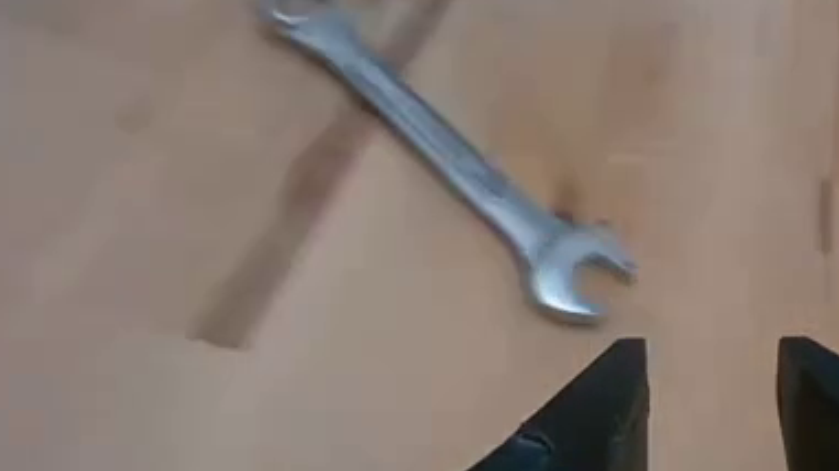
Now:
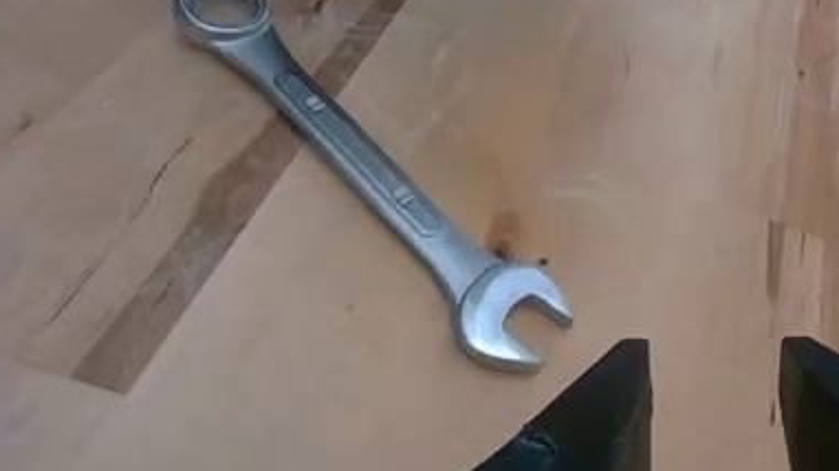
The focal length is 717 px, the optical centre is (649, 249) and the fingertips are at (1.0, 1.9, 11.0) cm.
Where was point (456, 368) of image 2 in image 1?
[532, 323]
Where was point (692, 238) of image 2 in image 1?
[744, 198]
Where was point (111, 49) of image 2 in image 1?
[204, 44]
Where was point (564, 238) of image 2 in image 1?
[623, 200]
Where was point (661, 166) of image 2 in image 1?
[711, 129]
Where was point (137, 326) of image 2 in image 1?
[250, 294]
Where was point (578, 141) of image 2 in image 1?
[630, 109]
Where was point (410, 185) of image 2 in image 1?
[479, 158]
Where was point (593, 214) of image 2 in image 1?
[649, 177]
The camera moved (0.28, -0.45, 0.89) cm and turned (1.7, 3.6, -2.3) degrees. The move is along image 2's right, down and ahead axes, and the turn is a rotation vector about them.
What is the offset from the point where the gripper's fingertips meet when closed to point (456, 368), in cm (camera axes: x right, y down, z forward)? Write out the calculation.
Same point in image 1: (532, 323)
Lens distortion: small
Corrected for the turn = (532, 323) rotated by (-1.7, -3.6, 2.3) degrees = (481, 340)
Shift in y = 340 - 368 = -28 px
Pixels from centre = 340 - 249 = 91 px
Depth = (focal length * move down - pixels from centre * move ahead) / shift = (717 * (-0.45) - 91 * 0.89) / (-28) = (-322.65 - 80.99) / (-28) = -403.64 / (-28) = 14.4 cm
Right of the camera = (x - centre x) * depth / focal length = (456 - 649) * 14.4 / 717 = -3.9 cm
Down from the camera = (y - centre y) * depth / focal length = (368 - 249) * 14.4 / 717 = 2.4 cm
Offset = (right, down, depth) - fingertips = (-3.9, 2.4, 14.4) - (1.0, 1.9, 11.0) = (-4.9, 0.5, 3.4) cm
If I closed now, would that point be between the fingertips? no
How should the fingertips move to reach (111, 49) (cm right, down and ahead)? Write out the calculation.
Same point in image 1: (204, 44)
Lens distortion: small
Corrected for the turn = (204, 44) rotated by (-1.7, -3.6, 2.3) degrees = (152, 40)
Shift in x = 152 - 111 = 41 px
Pixels from centre = 152 - 649 = -497 px
Depth = (focal length * move right - pixels from centre * move ahead) / shift = (717 * 0.28 - (-497) * 0.89) / 41 = (200.76 - (-442.33)) / 41 = 643.09 / 41 = 15.7 cm
Right of the camera ≈ -12.0 cm
Down from the camera ≈ -4.5 cm
Offset = (right, down, depth) - fingertips = (-12.0, -4.5, 15.7) - (1.0, 1.9, 11.0) = (-13.0, -6.4, 4.7) cm
If I closed now, would that point be between the fingertips? no
